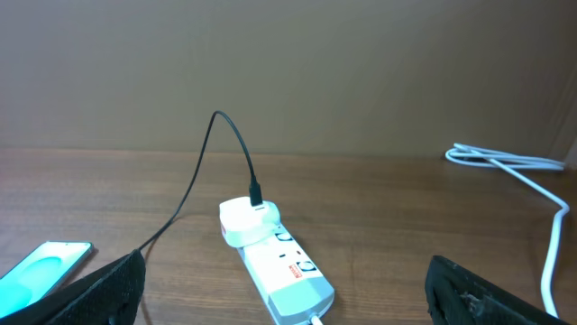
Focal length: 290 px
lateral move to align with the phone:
10.9 inches to the left
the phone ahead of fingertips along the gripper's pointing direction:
6.8 inches
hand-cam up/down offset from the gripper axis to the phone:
7.0 inches down
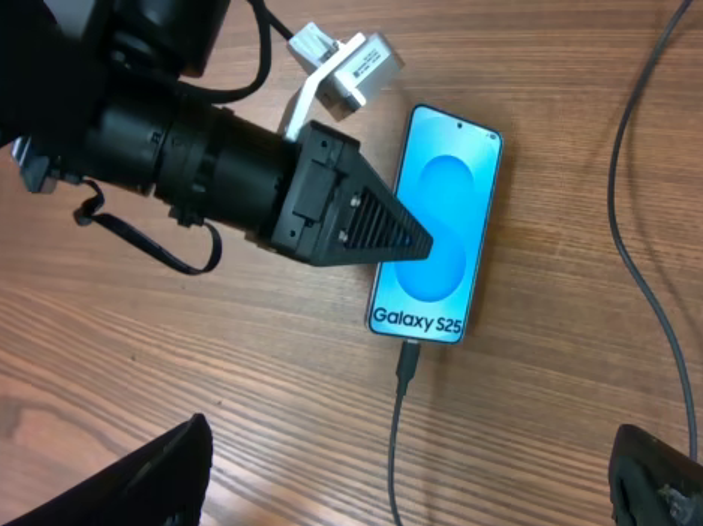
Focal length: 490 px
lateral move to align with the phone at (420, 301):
0.2 inches to the right
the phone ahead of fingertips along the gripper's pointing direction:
7.9 inches
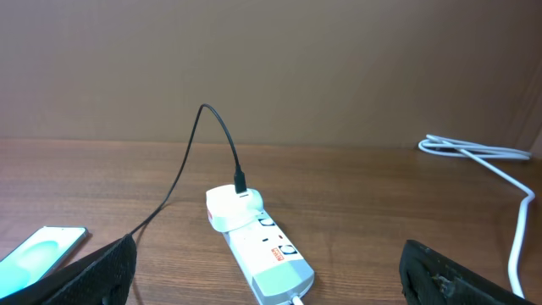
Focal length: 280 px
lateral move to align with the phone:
10.9 inches to the left
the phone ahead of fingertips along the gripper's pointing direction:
6.4 inches
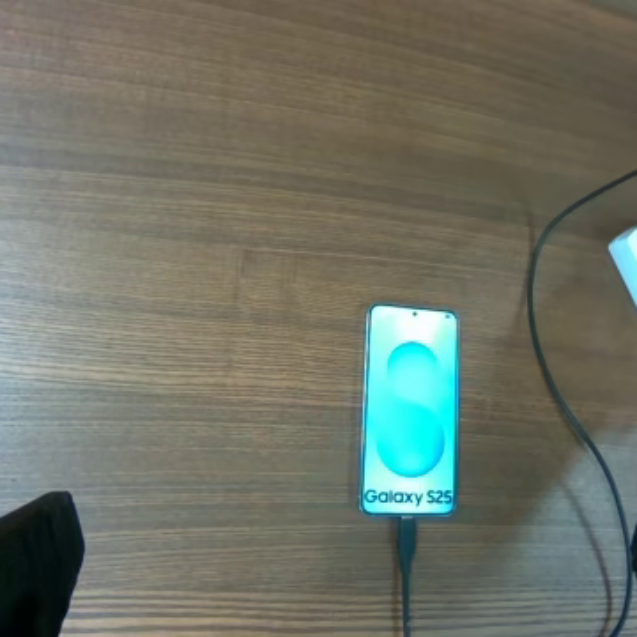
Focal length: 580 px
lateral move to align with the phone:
1.3 inches to the right
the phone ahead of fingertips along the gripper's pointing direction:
11.1 inches
